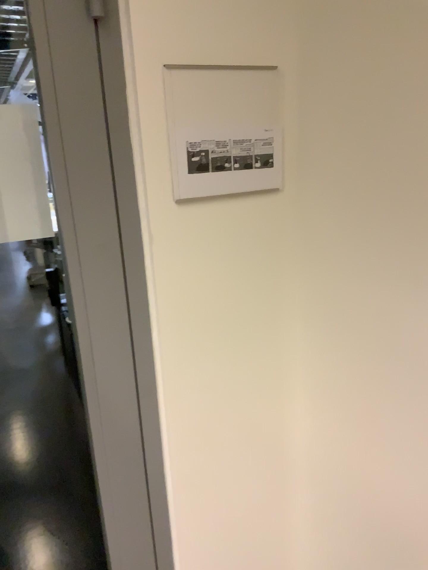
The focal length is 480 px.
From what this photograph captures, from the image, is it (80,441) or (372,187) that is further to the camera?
(80,441)

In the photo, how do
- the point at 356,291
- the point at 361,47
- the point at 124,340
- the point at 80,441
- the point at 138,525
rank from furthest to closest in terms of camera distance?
the point at 80,441 → the point at 138,525 → the point at 124,340 → the point at 356,291 → the point at 361,47

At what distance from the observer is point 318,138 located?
83 centimetres

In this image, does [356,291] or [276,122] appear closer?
[356,291]

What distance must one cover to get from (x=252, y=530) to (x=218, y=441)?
0.27 m

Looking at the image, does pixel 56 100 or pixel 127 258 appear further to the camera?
pixel 127 258

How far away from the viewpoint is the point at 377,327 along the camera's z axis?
0.78 meters

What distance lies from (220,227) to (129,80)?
290mm

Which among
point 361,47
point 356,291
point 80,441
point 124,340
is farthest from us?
point 80,441

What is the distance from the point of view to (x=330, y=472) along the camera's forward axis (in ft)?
3.21

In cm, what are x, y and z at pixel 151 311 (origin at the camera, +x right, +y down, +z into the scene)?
(-11, 6, 86)

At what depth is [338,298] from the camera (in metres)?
0.86

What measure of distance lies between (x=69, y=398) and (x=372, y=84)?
2.89 metres

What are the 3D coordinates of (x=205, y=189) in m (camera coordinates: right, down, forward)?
(-0.01, -0.16, 0.84)

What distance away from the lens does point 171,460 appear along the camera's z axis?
947mm

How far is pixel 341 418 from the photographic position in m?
0.92

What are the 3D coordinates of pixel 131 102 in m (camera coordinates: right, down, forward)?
(-0.13, -0.28, 0.77)

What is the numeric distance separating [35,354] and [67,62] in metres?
3.45

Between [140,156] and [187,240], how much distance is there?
166 millimetres

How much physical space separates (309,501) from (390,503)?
0.93ft

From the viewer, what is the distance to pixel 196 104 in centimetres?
80

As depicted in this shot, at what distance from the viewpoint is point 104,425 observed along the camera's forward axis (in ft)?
2.91

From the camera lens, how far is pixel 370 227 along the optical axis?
0.76 m
